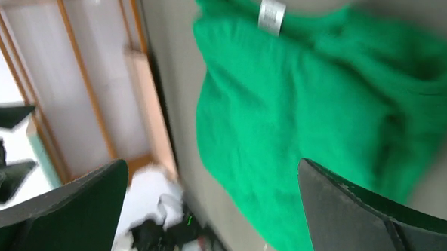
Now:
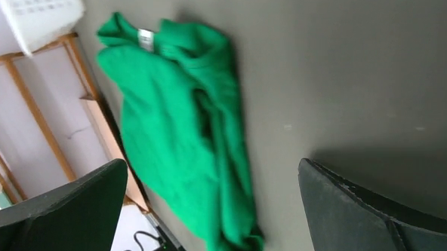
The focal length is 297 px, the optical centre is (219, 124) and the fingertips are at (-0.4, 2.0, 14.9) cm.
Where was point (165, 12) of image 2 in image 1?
out of view
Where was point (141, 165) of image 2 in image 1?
[207, 149]
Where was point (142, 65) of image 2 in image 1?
[267, 52]
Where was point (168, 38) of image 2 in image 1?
[357, 34]
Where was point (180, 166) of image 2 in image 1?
[285, 176]
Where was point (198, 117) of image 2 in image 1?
[378, 151]
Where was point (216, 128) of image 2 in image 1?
[390, 165]
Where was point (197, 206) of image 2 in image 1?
[297, 227]
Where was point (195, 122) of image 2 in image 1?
[369, 154]
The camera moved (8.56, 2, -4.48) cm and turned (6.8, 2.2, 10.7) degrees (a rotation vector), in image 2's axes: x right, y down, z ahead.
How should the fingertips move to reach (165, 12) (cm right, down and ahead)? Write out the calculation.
In image 1: out of view, so can't triangulate
Depth ≈ 22.1 cm
Right of the camera = (x − centre x) × depth ÷ focal length = (165 − 219) × 22.1 ÷ 297 = -4.0 cm
Down from the camera = (y − centre y) × depth ÷ focal length = (12 − 124) × 22.1 ÷ 297 = -8.3 cm
Offset = (right, down, depth) − fingertips = (-4.0, -8.3, 22.1) − (-0.4, 2.0, 14.9) = (-3.6, -10.3, 7.2) cm
Between the fingers? no
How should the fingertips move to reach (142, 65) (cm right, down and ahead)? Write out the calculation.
In image 1: (267, 52)
Lens distortion: small
Corrected for the turn = (267, 52) rotated by (-6.8, -2.2, -10.7) degrees = (244, 82)
Disparity in x = 244 − 142 = 102 px
Pixels from centre = 244 − 219 = 25 px
Depth = (focal length × move right − pixels from centre × move ahead) ÷ disparity = (297 × 8.56 − 25 × (-4.48)) ÷ 102 = (2542.32 − (-112)) ÷ 102 = 2654.32 ÷ 102 = 26.0 cm
Right of the camera = (x − centre x) × depth ÷ focal length = (142 − 219) × 26.0 ÷ 297 = -6.7 cm
Down from the camera = (y − centre y) × depth ÷ focal length = (65 − 124) × 26.0 ÷ 297 = -5.2 cm
Offset = (right, down, depth) − fingertips = (-6.7, -5.2, 26.0) − (-0.4, 2.0, 14.9) = (-6.3, -7.2, 11.1) cm
Between the fingers? no
